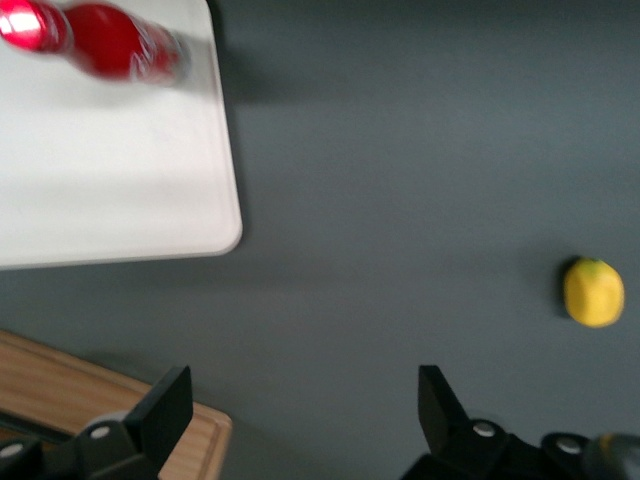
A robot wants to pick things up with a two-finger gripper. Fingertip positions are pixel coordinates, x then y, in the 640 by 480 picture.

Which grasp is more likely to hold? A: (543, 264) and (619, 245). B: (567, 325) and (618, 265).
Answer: B

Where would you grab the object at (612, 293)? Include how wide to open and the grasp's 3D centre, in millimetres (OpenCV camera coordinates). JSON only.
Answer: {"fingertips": [[550, 311], [622, 276]], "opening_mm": 87, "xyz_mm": [302, 62, 443]}

